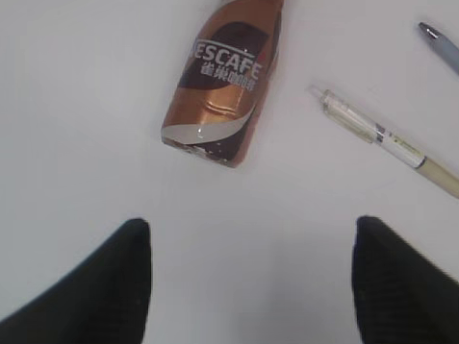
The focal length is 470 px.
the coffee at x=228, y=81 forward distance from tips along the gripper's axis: 18.1 cm
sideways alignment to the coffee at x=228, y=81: Left: 1.3 cm
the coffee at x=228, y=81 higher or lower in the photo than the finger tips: Higher
